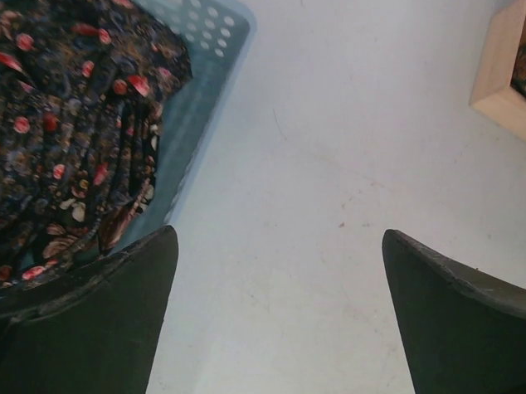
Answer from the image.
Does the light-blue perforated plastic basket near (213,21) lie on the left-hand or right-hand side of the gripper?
left

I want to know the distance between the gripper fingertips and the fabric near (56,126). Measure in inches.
approx. 9.0 in

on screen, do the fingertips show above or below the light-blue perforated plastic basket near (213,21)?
below

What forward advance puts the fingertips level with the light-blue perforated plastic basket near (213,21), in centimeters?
approx. 22.4 cm

